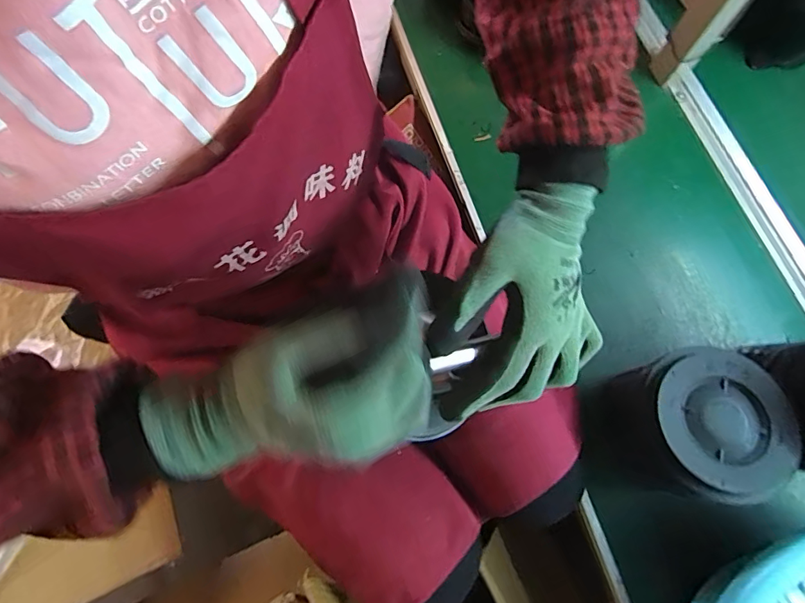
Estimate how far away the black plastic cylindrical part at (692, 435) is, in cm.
43.9
